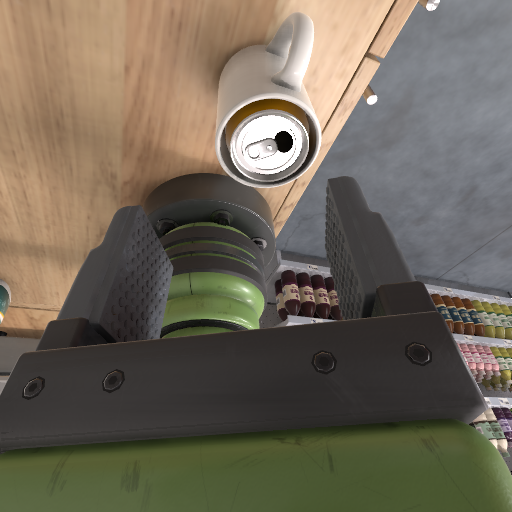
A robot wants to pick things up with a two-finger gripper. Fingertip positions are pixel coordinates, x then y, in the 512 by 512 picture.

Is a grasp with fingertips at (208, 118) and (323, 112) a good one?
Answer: Yes

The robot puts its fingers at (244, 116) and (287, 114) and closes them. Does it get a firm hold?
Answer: No

